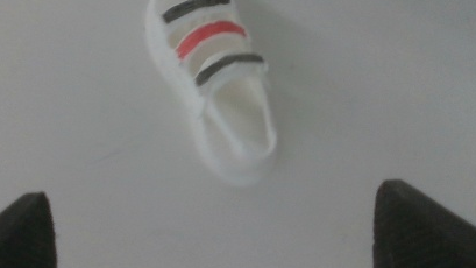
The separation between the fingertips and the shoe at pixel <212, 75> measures 6.4 in.
